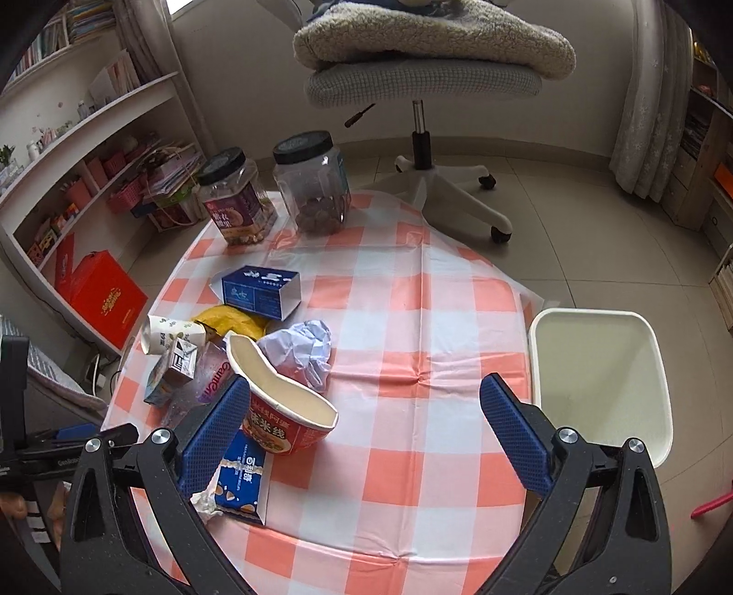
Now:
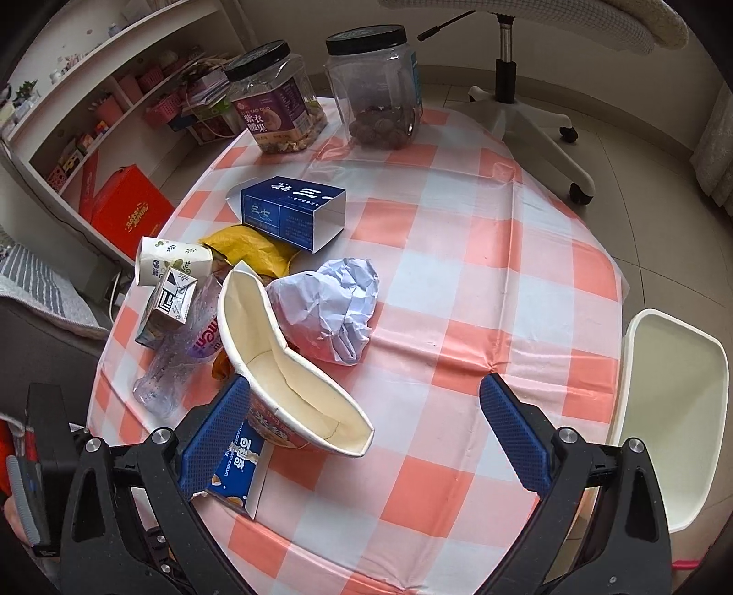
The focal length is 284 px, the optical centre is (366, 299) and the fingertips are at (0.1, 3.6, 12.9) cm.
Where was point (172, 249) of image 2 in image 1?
[174, 324]
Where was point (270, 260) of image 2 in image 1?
[250, 329]
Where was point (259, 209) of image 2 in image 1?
[238, 292]
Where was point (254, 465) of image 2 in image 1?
[260, 476]
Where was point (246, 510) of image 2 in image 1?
[258, 515]
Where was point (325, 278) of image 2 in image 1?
[294, 332]
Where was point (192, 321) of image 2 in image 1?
[198, 377]
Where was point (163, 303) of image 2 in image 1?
[175, 363]
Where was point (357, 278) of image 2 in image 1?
[315, 334]
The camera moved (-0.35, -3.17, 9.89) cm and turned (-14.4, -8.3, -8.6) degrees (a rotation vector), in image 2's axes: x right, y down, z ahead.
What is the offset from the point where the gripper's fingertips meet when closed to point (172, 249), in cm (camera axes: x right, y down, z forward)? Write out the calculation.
In image 1: (174, 324)
Lens distortion: too large to triangulate
Estimated depth: about 23.8 cm
Right of the camera: about -19.9 cm
Down from the camera: about -5.1 cm
Offset = (right, down, depth) - fingertips = (-19.9, -5.1, 23.8) - (0.1, 3.6, 12.9) = (-20.0, -8.7, 10.9) cm
Between the fingers? no
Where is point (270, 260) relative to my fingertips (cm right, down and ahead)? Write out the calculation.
In image 1: (250, 329)
Lens distortion: too large to triangulate
Estimated depth: about 26.7 cm
Right of the camera: about -9.5 cm
Down from the camera: about -3.8 cm
Offset = (right, down, depth) - fingertips = (-9.5, -3.8, 26.7) - (0.1, 3.6, 12.9) = (-9.6, -7.4, 13.8) cm
Between the fingers? no
